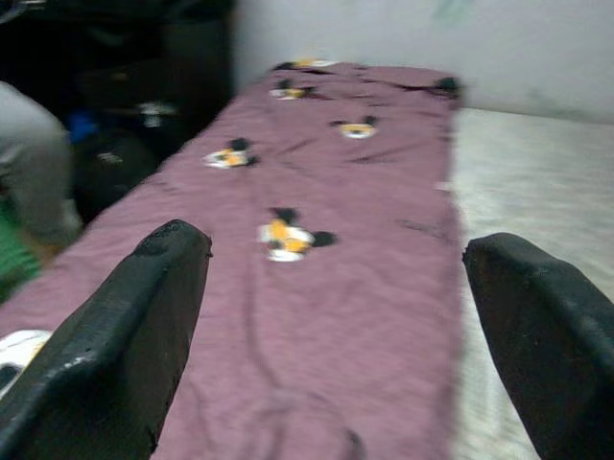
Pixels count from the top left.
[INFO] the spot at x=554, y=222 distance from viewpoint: 75.1 centimetres
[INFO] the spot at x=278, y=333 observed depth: 51.0 centimetres
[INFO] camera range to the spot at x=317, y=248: 64.6 centimetres
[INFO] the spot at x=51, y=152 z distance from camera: 84.2 centimetres
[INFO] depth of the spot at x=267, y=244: 65.1 centimetres
